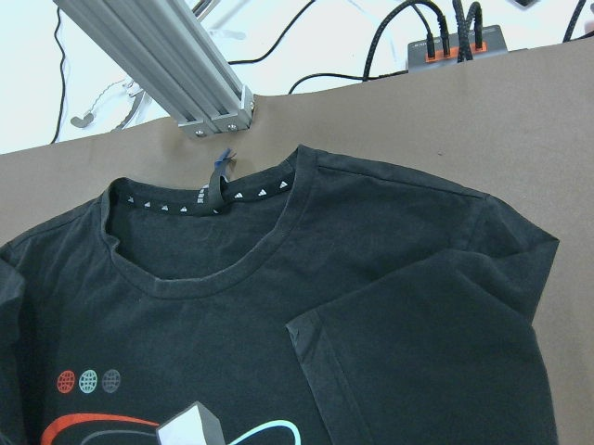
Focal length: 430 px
In the depth comparison of the spot at pixel column 303, row 355 and the spot at pixel column 357, row 95, the closer one is the spot at pixel column 303, row 355.
Between the spot at pixel column 305, row 410 and the spot at pixel column 357, row 95, the distance is 25cm.
The distance between the lens and the spot at pixel column 187, row 148 is 40cm.
In this image, the depth of the spot at pixel column 286, row 76 is roughly 54cm.
The distance between the camera and the spot at pixel column 305, row 410 comes out to 29cm.
Along the camera's viewing axis, the spot at pixel column 67, row 211 is 43cm out.
